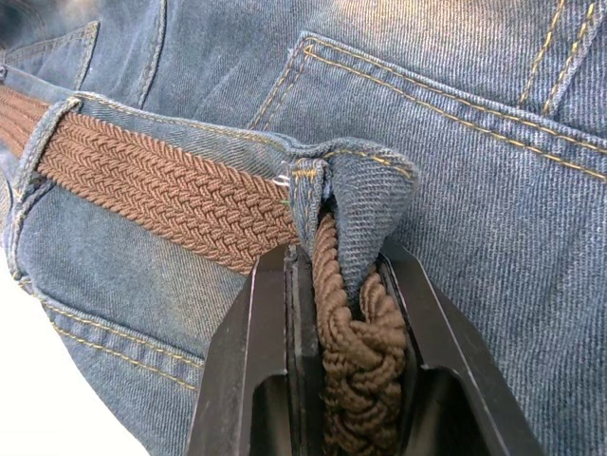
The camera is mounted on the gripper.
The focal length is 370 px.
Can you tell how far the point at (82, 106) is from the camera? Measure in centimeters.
14.6 cm
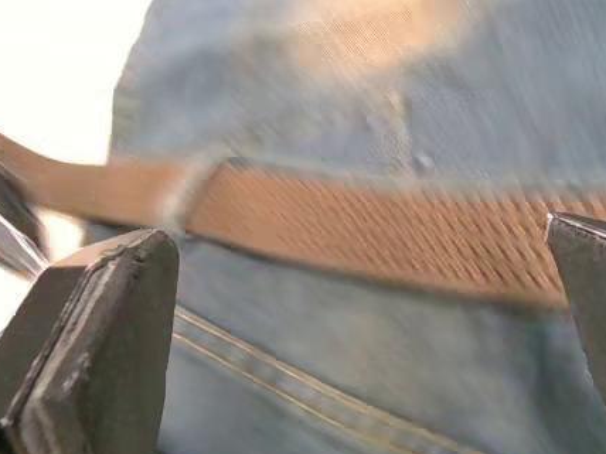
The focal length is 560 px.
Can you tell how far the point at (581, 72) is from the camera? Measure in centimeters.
17.8 cm
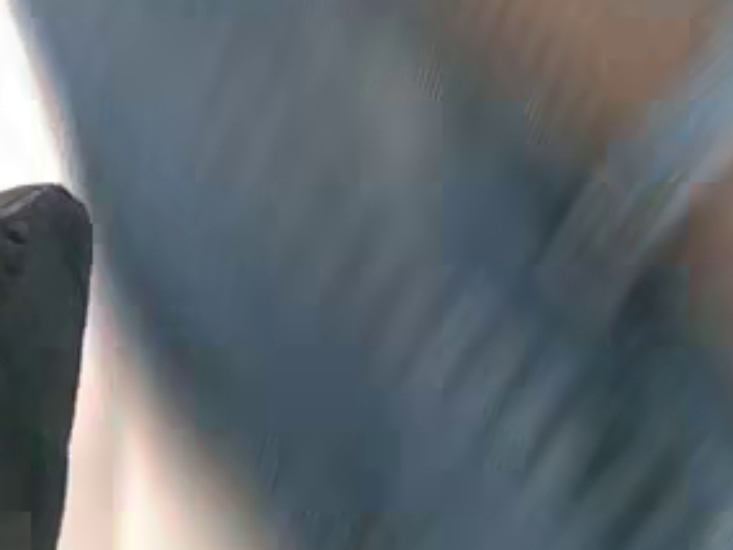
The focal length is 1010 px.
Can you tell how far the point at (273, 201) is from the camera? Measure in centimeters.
16.4 cm
